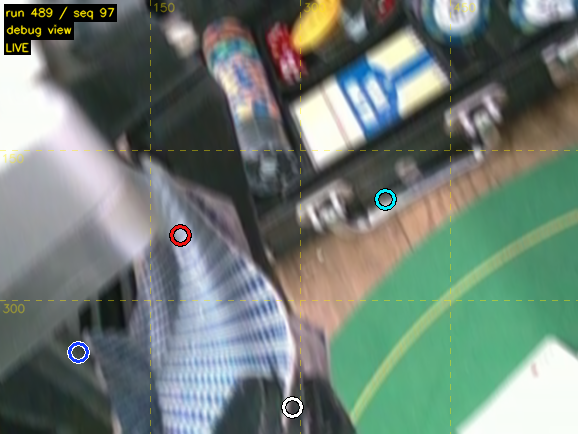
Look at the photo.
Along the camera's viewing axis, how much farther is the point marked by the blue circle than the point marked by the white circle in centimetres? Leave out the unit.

7.8

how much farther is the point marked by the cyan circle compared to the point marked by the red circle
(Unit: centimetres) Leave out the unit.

24.4

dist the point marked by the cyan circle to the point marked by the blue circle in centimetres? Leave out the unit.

24.6

